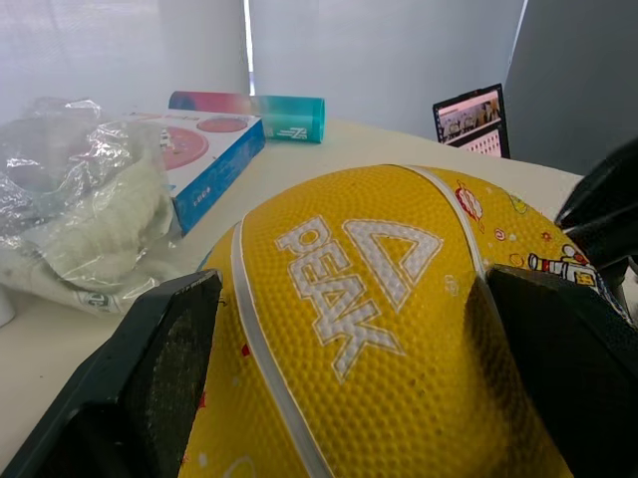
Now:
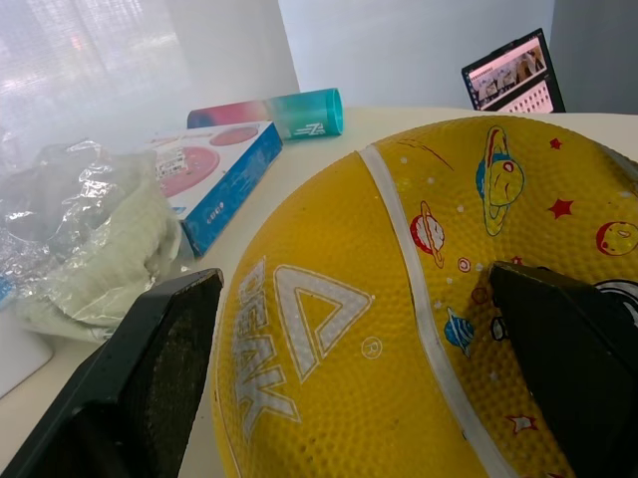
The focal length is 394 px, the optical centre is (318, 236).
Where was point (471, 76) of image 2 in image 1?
[439, 112]
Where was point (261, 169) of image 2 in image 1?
[245, 162]
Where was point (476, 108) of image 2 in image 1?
[440, 141]
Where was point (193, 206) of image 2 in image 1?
[184, 186]
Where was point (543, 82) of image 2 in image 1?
[496, 130]
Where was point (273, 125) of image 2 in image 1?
[261, 122]
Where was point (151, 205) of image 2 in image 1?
[151, 177]
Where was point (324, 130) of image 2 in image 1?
[306, 136]
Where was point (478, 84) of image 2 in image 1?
[444, 121]
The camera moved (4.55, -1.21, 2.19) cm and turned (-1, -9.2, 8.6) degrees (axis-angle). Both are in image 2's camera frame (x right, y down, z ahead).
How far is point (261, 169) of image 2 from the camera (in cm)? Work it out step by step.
Same point in image 1: (245, 162)
Lens distortion: small
Corrected for the turn = (245, 162) rotated by (1, 9.2, -8.6) degrees = (298, 163)
Parallax in x = 298 - 261 = 37 px
Pixels from centre = 298 - 318 = -20 px
Depth = (focal length * move right - pixels from centre * move ahead) / parallax = (394 * 4.55 - (-20) * 2.19) / 37 = (1792.7 - (-43.8)) / 37 = 1836.5 / 37 = 49.6 cm
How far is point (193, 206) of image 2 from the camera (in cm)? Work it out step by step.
Same point in image 1: (184, 186)
Lens distortion: small
Corrected for the turn = (184, 186) rotated by (1, 9.2, -8.6) degrees = (245, 196)
Parallax in x = 245 - 193 = 52 px
Pixels from centre = 245 - 318 = -73 px
Depth = (focal length * move right - pixels from centre * move ahead) / parallax = (394 * 4.55 - (-73) * 2.19) / 52 = (1792.7 - (-159.87)) / 52 = 1952.57 / 52 = 37.5 cm
